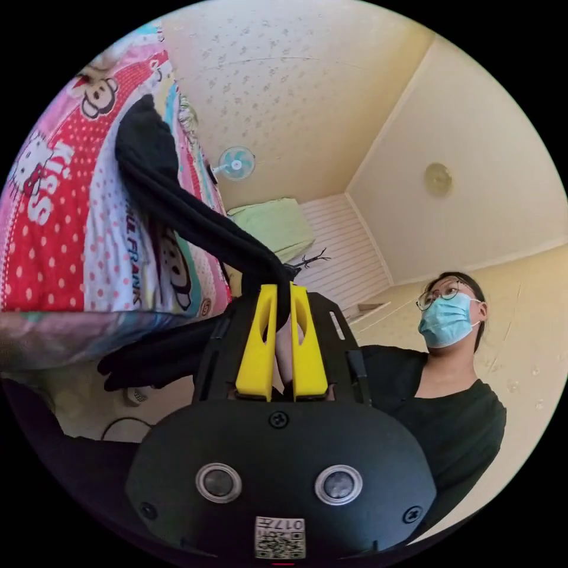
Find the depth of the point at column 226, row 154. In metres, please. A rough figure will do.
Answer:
1.2 m
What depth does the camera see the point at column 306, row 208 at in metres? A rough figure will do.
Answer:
2.7 m
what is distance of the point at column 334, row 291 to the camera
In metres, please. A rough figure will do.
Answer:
2.7 m
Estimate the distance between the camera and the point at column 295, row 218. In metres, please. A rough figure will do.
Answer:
2.4 m
